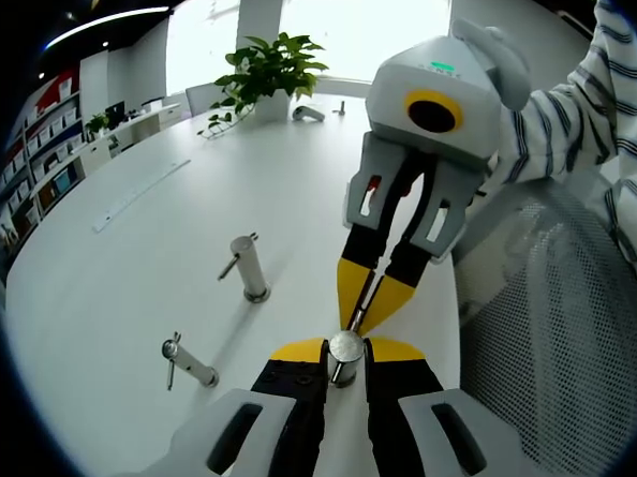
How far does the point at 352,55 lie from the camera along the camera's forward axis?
1753 mm

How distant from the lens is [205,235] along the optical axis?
27.5 centimetres

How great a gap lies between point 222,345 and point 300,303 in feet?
0.274

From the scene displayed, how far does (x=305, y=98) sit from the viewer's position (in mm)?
1311

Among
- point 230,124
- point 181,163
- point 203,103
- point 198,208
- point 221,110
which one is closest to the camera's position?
point 198,208

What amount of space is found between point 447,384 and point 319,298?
144 mm

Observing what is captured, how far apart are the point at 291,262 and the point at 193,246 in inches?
5.20

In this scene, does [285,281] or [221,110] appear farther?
[221,110]

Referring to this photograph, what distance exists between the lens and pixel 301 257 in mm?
251

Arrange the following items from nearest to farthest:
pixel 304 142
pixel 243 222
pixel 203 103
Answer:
pixel 243 222
pixel 304 142
pixel 203 103

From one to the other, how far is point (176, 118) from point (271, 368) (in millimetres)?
3388

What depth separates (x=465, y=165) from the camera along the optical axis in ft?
0.361

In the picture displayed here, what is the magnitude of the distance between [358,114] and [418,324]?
100.3 centimetres

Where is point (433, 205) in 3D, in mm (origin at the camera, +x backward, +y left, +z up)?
(-121, -68, 20)

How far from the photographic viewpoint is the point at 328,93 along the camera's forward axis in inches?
81.19

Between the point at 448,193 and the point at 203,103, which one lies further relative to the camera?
the point at 203,103

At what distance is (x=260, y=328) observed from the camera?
18.5 cm

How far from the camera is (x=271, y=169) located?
1.381ft

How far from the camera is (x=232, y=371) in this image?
0.152 m

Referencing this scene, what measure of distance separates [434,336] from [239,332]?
0.581 feet

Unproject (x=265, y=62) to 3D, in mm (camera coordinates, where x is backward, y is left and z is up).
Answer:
(-610, 206, 616)

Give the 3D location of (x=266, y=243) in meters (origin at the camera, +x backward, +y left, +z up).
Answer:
(-0.266, 0.062, -0.006)

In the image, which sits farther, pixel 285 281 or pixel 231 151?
pixel 231 151
